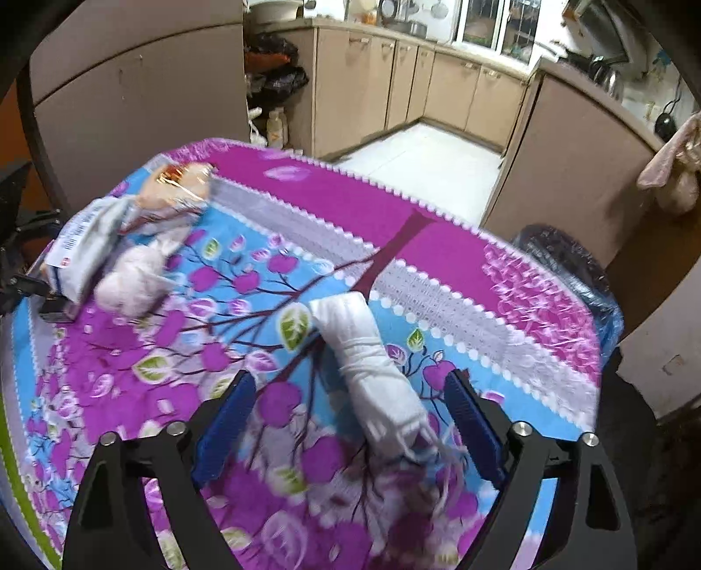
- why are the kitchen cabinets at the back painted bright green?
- they aren't green, they're a beige or tan colour.
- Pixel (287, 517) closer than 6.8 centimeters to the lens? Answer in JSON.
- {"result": false}
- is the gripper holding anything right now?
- no, its fingers are open and the white bundle is lying on the table between them, not gripped.
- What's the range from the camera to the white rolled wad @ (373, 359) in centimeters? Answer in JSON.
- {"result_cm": 12.5}
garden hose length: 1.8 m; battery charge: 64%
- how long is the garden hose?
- the garden hose is 1.8 m long.
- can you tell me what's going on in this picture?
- a gripper with two blue-padded fingers is over a table with a colourful floral cloth, where a rolled white bundle lies near some other items, with a kitchen in the background.
